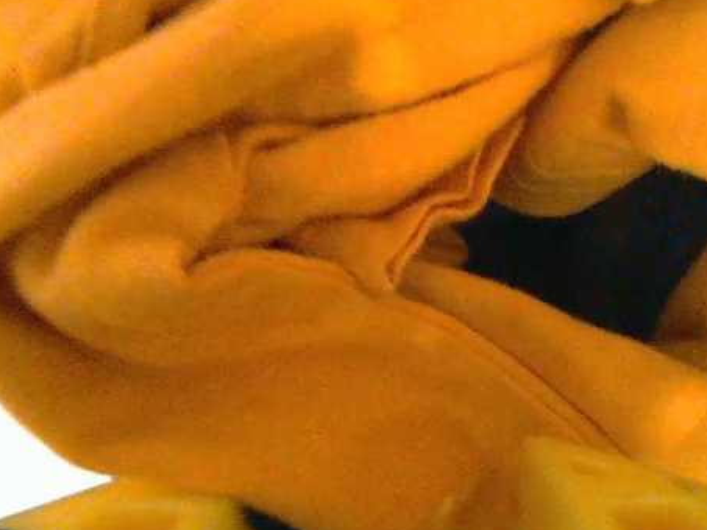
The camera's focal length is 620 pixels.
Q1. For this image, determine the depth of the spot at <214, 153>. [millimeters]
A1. 73

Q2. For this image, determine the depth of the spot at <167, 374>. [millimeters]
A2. 72

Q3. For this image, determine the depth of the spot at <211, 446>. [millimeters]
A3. 72

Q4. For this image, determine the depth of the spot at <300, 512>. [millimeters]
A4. 72

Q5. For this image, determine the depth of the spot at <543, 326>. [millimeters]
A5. 87

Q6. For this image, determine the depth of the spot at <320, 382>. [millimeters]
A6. 76

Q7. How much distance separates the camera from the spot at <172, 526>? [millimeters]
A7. 73

